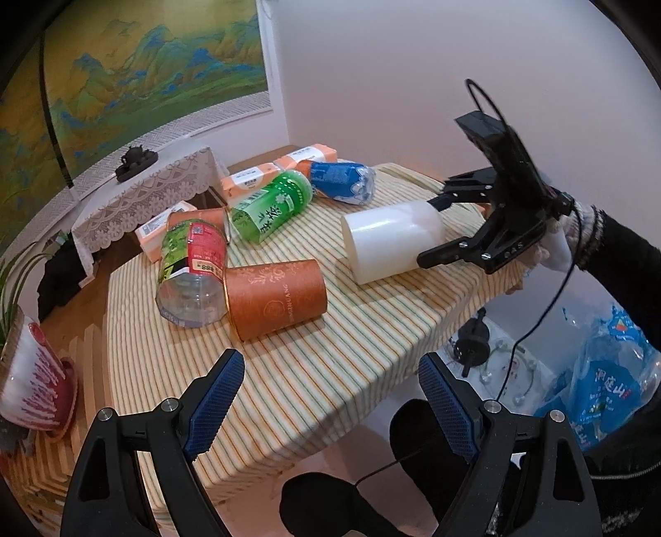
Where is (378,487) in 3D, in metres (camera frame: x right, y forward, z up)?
(0.161, 0.635, -0.700)

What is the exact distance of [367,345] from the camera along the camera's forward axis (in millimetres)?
223

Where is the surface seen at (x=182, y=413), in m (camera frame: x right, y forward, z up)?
(-0.049, 0.066, -0.044)

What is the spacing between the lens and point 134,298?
28.9cm

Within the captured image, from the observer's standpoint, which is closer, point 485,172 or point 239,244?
point 485,172

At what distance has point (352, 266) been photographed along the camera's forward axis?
25.5cm

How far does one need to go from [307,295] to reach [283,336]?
5.5cm

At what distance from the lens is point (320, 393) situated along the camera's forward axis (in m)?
0.194

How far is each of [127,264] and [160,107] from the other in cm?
139.8

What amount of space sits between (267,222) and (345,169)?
5.60 inches

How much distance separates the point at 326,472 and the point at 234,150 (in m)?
1.908

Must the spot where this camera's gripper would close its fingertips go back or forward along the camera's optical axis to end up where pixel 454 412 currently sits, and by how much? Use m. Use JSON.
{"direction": "back", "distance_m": 0.057}

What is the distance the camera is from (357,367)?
0.208 m

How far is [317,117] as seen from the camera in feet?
4.367

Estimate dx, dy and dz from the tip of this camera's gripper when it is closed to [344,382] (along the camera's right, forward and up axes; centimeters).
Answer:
(1.2, 6.9, -5.0)

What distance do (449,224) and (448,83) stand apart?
733mm

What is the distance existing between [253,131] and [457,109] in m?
1.389

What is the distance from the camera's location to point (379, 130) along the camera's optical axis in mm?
1039

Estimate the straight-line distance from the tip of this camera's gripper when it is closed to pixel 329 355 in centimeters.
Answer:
9.4

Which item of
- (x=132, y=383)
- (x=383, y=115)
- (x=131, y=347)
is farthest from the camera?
(x=383, y=115)

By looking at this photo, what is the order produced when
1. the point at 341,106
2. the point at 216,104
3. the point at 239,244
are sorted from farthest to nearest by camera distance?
the point at 216,104 > the point at 341,106 > the point at 239,244

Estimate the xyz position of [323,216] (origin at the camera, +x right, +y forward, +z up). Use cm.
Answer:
(-1.1, 37.8, 9.7)

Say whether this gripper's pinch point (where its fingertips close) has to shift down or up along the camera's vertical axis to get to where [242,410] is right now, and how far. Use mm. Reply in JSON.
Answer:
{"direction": "down", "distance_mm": 75}

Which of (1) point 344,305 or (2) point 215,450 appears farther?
(1) point 344,305

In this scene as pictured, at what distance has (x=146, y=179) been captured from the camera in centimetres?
74.6

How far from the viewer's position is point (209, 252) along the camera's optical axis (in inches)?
9.15

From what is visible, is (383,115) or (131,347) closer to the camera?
(131,347)
